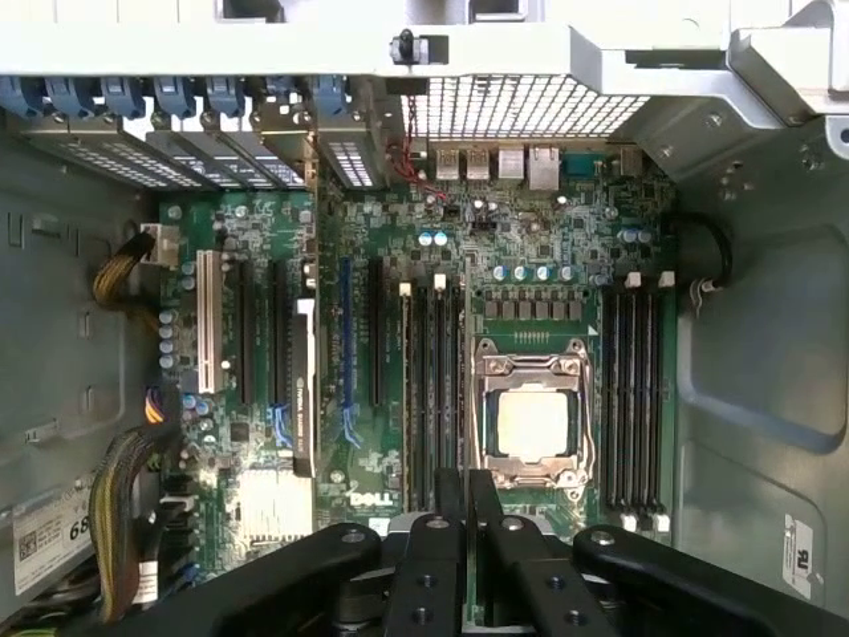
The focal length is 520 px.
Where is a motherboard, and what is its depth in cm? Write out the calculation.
Location: (361, 341)
Edges: (170, 382), (674, 342)
Size in pixels = sqrt((674 - 170)^2 + (382 - 342)^2) = 506 px
Real size ≈ 31.4 cm
Distance = focal length * real size / size in pixels = 520 * 31.4 / 506 = 32.3 cm
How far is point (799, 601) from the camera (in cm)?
7.9
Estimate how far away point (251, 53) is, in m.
0.170
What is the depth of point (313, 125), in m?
0.213
